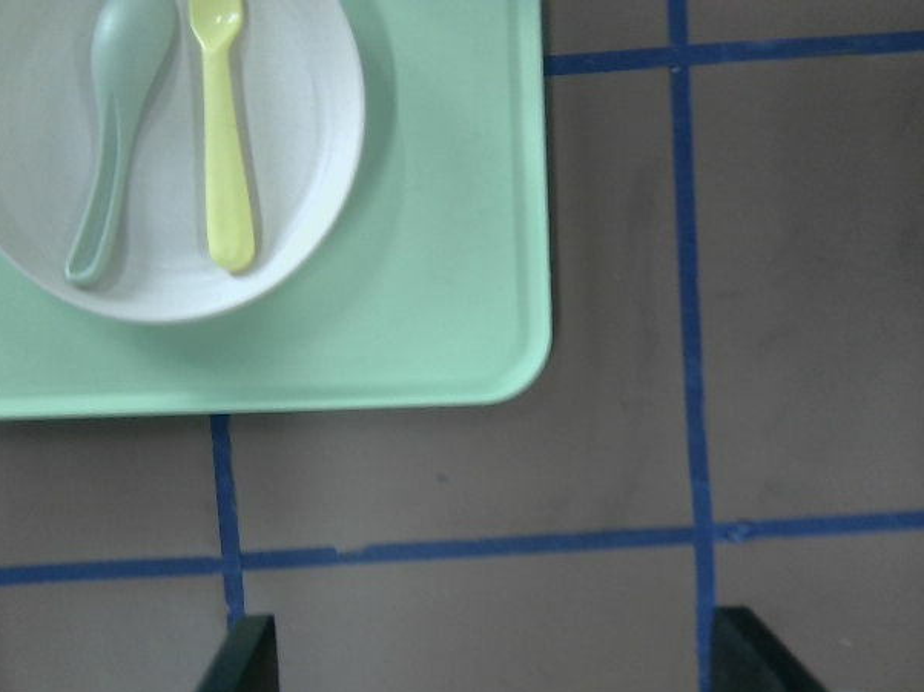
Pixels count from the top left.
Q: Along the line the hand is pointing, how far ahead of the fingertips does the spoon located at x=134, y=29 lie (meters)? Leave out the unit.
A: 0.200
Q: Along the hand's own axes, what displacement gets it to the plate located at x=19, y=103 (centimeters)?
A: 22.0 to the left, 16.9 up, 20.6 forward
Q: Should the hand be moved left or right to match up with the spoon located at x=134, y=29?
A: left
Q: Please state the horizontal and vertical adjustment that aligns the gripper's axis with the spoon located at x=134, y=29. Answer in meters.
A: 0.158 to the left, 0.201 up
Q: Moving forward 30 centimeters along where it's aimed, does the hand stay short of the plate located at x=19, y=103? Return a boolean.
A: false
